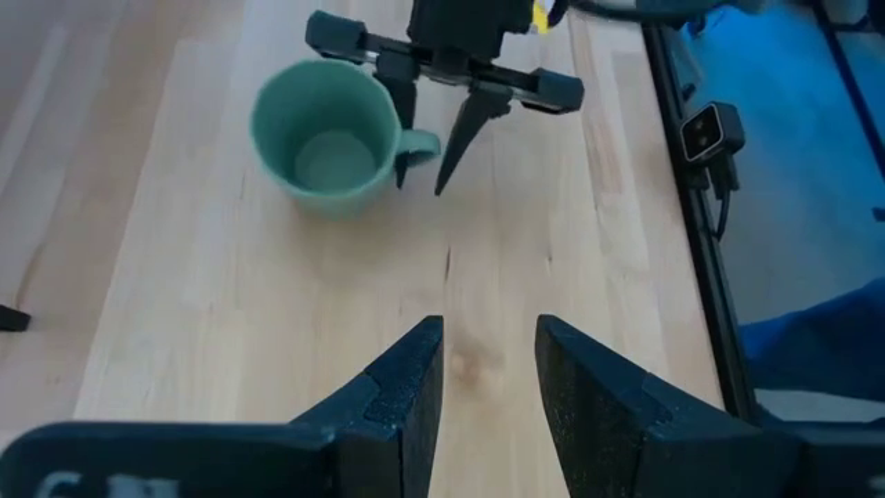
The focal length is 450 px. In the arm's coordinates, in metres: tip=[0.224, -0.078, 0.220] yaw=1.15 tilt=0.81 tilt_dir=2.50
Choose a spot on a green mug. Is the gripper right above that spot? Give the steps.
Green mug: at (328, 136)
Going straight down, the gripper lands at: (390, 415)
Offset right in the image ≈ -0.064 m
Offset up in the image ≈ 0.211 m
Image right, in the arm's axes = (cos(yaw), sin(yaw)) = (cos(1.15), sin(1.15)) = (0.408, 0.913)
Image up, in the arm's axes = (-sin(yaw), cos(yaw)) = (-0.913, 0.408)
Move = offset right · image right + offset up · image up = -0.064 · (0.408, 0.913) + 0.211 · (-0.913, 0.408) = (-0.219, 0.028) m
New position = tip + move = (0.224, -0.078) + (-0.219, 0.028) = (0.005, -0.050) m
Length of the move = √((-0.219)² + 0.028²) = 0.221 m
Lined up (within 0.02 m)? 0.221 ≥ 0.02, so no
